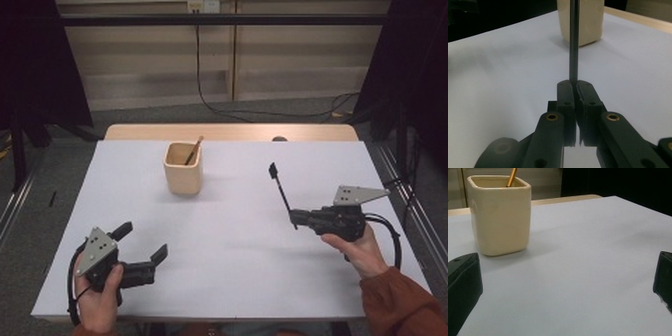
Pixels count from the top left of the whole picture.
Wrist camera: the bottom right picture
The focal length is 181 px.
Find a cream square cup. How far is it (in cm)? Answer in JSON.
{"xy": [500, 213], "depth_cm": 25.2}
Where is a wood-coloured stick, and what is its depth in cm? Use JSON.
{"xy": [514, 173], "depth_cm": 30.3}
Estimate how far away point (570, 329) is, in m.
0.196
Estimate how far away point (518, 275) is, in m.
0.261
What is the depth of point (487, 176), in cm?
29.3
